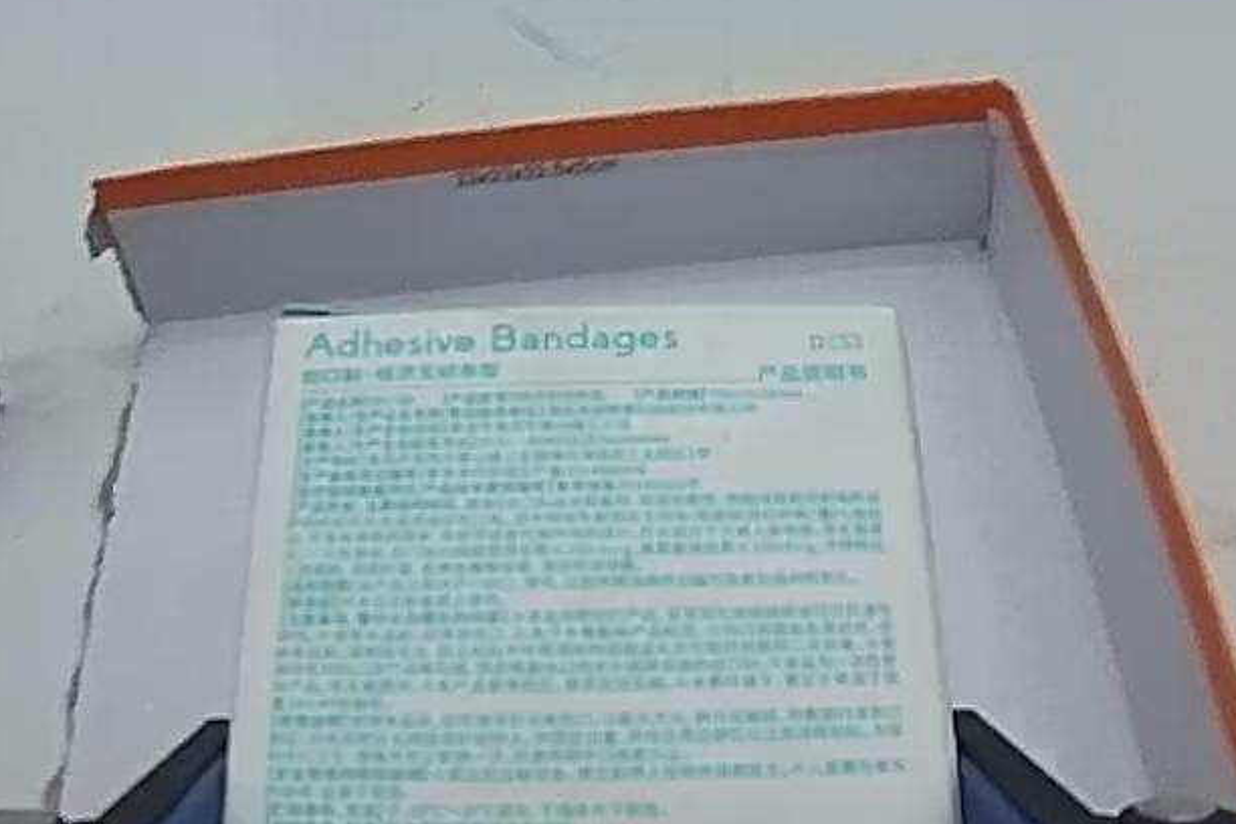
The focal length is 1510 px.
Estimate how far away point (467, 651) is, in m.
0.129
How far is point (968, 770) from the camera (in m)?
0.121
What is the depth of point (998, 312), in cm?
36.1
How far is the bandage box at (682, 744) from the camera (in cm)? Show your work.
True span: about 6.2 cm
Edges: (229, 744), (952, 744)
Span in pixels = 952 - 229 = 723 px
Distance from the camera = focal length * true span / span in pixels = 1510 * 6.2 / 723 = 12.9 cm
